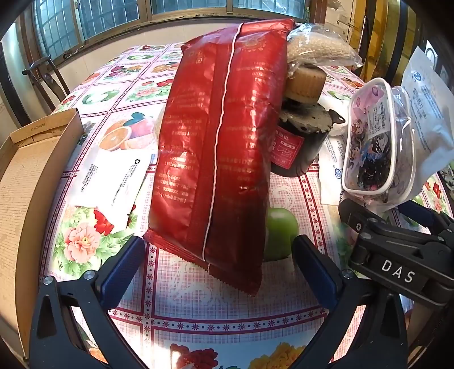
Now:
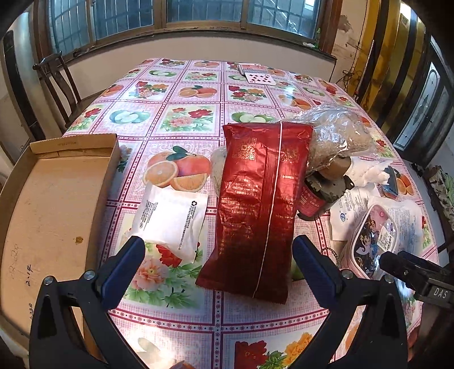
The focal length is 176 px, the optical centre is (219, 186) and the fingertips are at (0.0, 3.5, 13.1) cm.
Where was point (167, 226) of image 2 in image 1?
[103, 187]
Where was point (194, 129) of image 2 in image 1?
[157, 95]
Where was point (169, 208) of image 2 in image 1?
[110, 168]
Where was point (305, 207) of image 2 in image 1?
[277, 154]
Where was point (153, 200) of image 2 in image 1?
[97, 163]
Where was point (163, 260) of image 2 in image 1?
[97, 227]
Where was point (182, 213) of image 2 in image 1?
[121, 172]
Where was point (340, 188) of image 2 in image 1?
[324, 122]
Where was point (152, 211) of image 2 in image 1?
[94, 174]
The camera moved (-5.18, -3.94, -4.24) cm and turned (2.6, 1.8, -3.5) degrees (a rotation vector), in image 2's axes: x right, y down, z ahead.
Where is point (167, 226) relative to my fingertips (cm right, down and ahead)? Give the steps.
Match in image 1: (103, 187)
Lens distortion: too large to triangulate
Estimated depth: about 16.5 cm
Right of the camera: about -5.1 cm
Down from the camera: about 4.0 cm
Offset = (right, down, depth) - fingertips = (-5.1, 4.0, 16.5) - (0.0, 3.5, 13.1) = (-5.1, 0.5, 3.4) cm
Is that point where the fingertips would close? no
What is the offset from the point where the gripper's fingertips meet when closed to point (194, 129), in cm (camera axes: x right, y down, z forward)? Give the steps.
Match in image 1: (157, 95)
Lens distortion: too large to triangulate
Estimated depth: about 27.3 cm
Right of the camera: about -4.0 cm
Down from the camera: about -9.3 cm
Offset = (right, down, depth) - fingertips = (-4.0, -9.3, 27.3) - (0.0, 3.5, 13.1) = (-4.0, -12.8, 14.2) cm
Is that point where the fingertips would close? no
